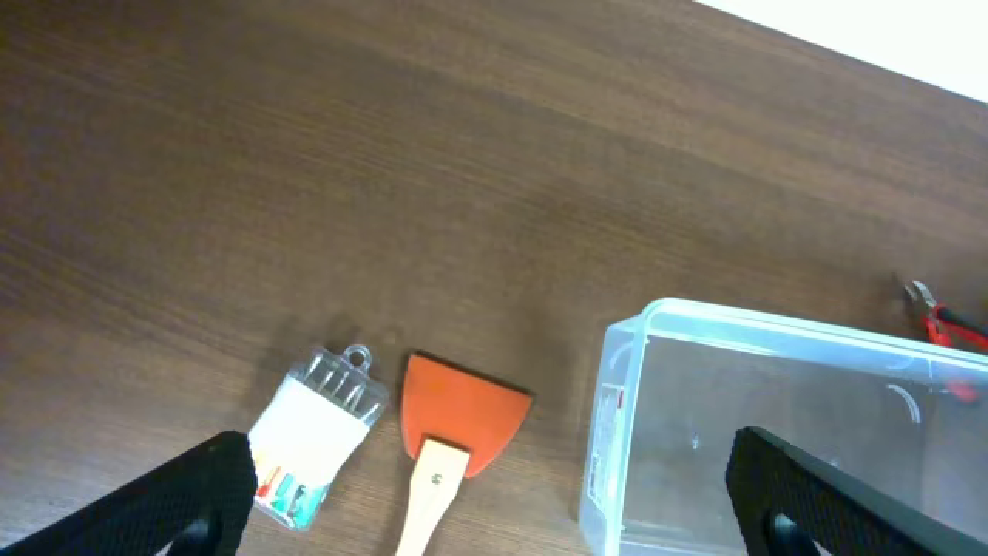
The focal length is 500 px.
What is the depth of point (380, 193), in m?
0.40
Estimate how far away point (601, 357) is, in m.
0.40
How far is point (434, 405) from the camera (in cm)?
36.8
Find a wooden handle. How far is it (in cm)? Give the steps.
Pixel: (440, 465)
Opposite edges: (410, 495), (446, 509)
Size in the image = √((446 − 410)² + (509 − 495)²) = 39 px
Real size ≈ 2.7 cm
Distance = focal length × real size / size in the image = 500 × 2.7 / 39 = 34.6 cm
